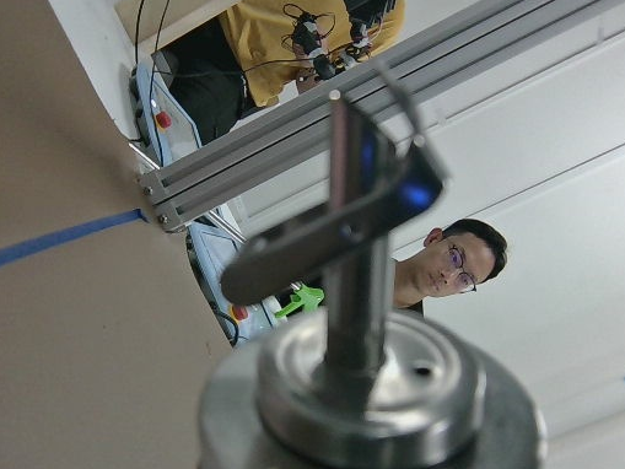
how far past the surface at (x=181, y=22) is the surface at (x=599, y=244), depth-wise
1.299 metres
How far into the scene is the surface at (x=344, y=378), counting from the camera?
0.143 metres
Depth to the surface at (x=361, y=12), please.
1.197 metres
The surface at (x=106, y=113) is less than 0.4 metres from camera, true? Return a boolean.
false
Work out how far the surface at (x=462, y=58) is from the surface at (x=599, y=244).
2.255 metres
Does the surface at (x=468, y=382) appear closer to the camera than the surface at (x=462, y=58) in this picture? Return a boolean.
true
